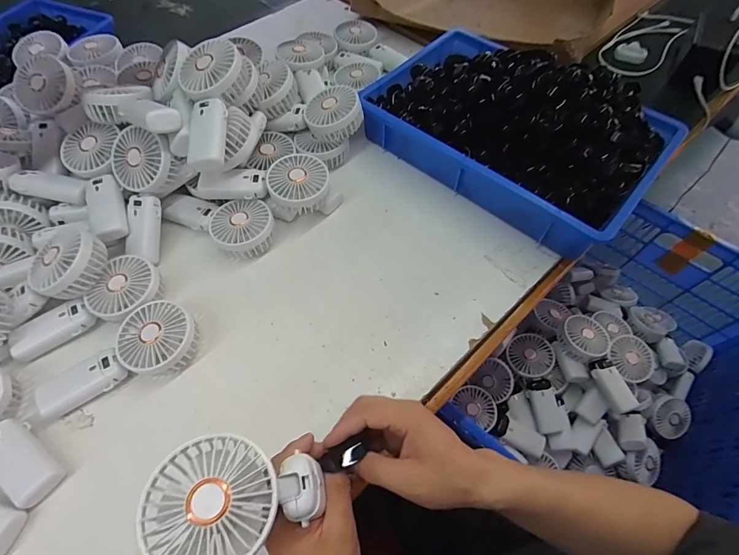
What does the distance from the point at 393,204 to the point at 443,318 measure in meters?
0.209

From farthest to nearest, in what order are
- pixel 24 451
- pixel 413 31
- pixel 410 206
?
1. pixel 413 31
2. pixel 410 206
3. pixel 24 451

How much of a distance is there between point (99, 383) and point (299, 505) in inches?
12.26

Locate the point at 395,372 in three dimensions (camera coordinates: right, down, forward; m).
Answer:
(0.032, 0.116, 0.471)

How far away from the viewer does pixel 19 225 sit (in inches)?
20.43

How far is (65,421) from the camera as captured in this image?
1.453 feet

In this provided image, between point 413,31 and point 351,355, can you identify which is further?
point 413,31

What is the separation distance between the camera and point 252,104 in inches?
22.54

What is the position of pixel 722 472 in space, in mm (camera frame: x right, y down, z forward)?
(707, 391, 773)

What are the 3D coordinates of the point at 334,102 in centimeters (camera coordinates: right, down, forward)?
(-5.4, -26.7, 58.9)

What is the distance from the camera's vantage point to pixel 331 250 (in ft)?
1.850

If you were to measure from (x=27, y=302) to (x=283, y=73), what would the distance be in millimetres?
467

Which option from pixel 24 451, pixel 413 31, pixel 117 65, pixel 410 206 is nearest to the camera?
pixel 24 451

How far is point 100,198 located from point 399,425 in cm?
49.9

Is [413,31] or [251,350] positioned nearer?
[251,350]

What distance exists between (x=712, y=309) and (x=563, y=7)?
79.3 cm

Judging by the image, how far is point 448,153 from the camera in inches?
22.23

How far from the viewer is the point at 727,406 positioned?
831 millimetres

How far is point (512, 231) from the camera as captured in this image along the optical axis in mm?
574

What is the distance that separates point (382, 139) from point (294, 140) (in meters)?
0.146

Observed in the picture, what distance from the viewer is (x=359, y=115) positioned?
1.924 ft

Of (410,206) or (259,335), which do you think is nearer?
(259,335)

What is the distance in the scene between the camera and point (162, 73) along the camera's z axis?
0.549 m
